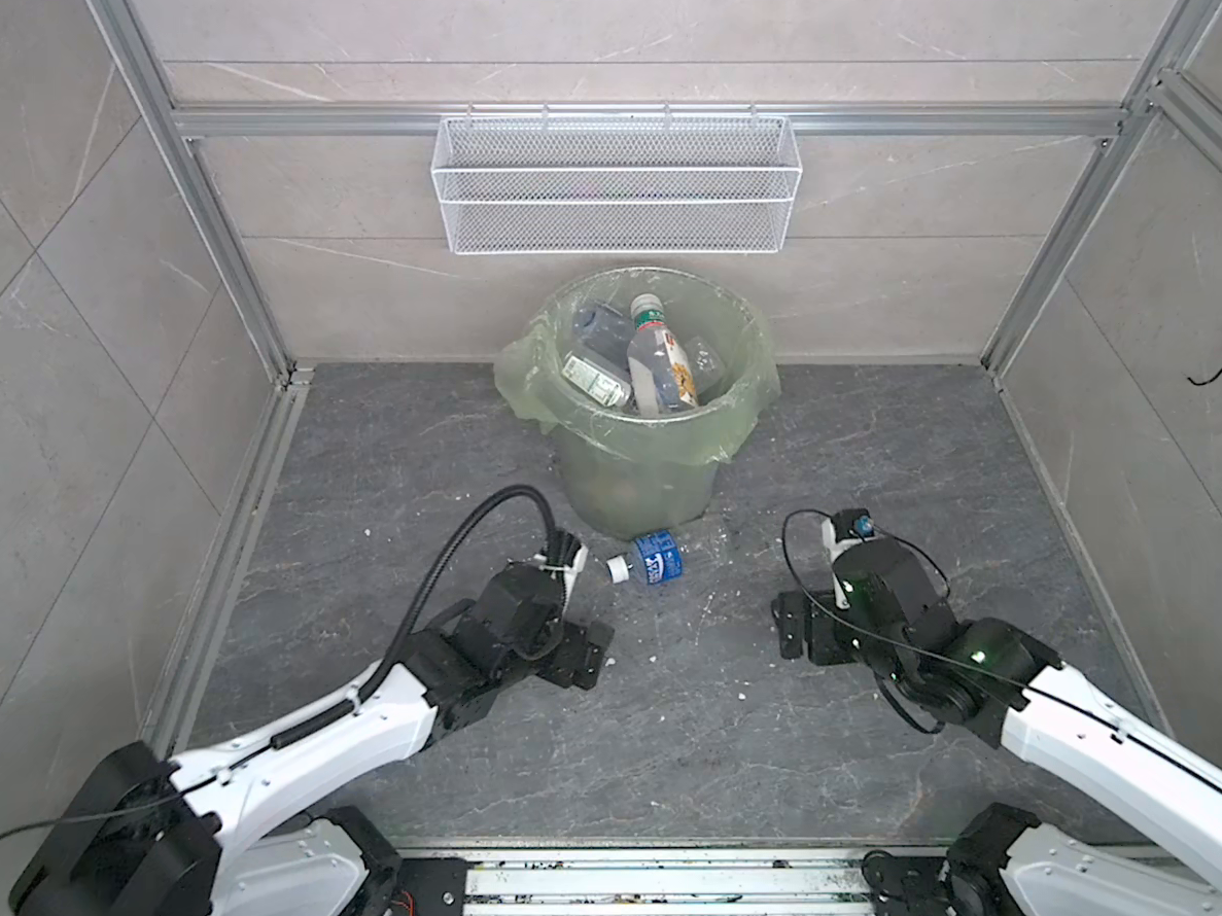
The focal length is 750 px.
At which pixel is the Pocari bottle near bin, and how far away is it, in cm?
(659, 558), 93.8 cm
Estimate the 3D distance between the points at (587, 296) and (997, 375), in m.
0.761
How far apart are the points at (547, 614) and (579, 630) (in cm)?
9.0
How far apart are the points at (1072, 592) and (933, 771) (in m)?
0.326
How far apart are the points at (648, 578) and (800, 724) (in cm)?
24.2
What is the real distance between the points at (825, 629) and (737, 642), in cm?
22.7
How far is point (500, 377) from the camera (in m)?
0.907
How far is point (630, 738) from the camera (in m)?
0.856
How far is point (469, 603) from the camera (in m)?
0.663
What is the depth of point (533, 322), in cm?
88.4
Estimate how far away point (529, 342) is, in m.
0.868
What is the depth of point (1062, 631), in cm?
93.9
